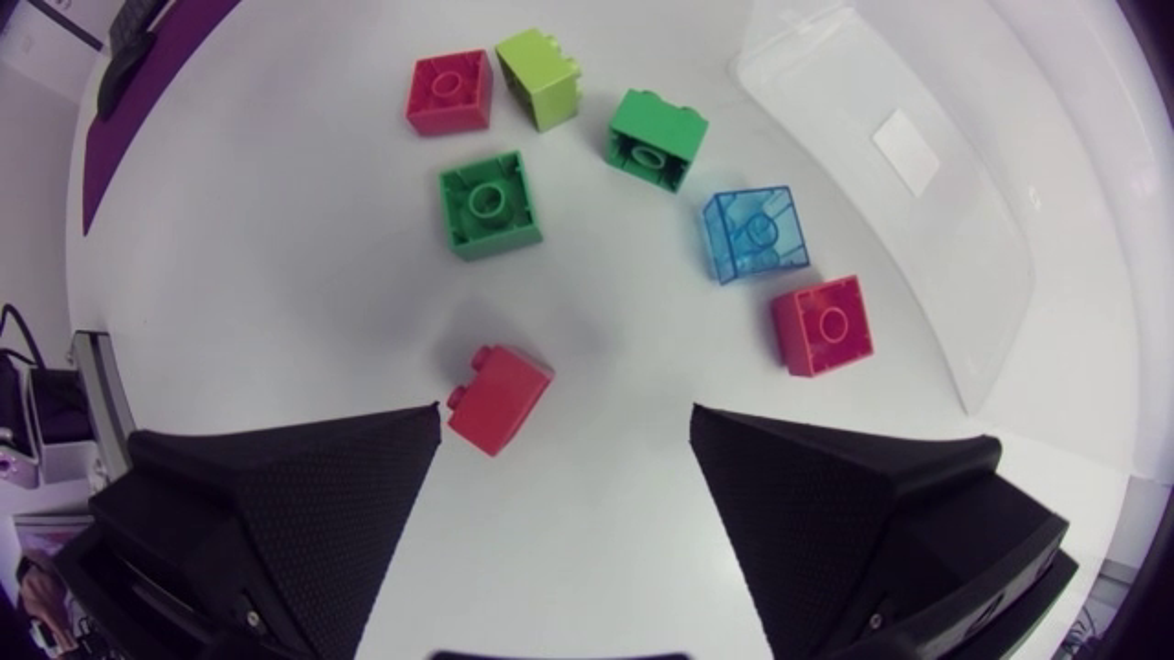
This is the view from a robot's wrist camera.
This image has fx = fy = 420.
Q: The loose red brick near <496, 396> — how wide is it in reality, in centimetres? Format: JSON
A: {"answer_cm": 2.2}
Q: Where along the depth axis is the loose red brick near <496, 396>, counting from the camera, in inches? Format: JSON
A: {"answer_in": 5.0}
